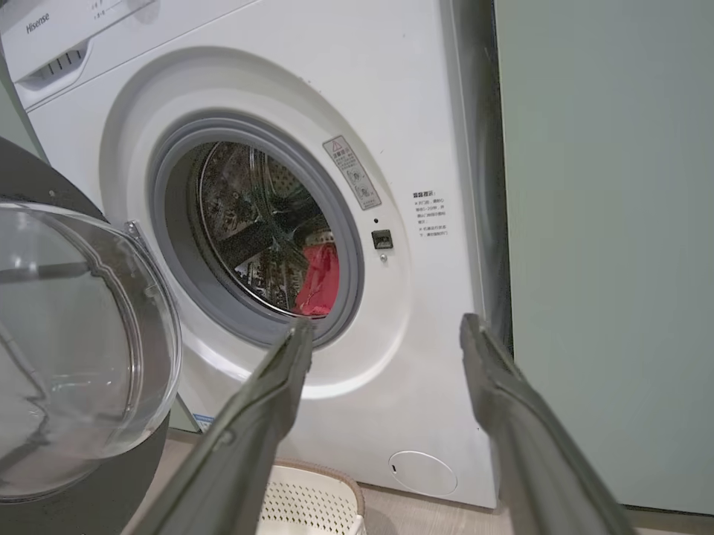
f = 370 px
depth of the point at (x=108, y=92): 44.4 centimeters
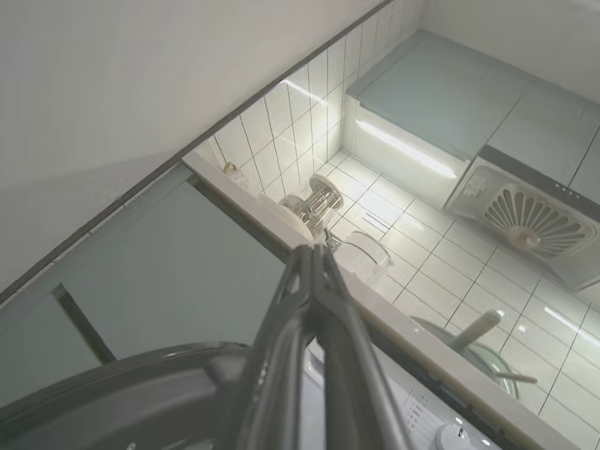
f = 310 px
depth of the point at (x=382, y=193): 124.8 centimeters
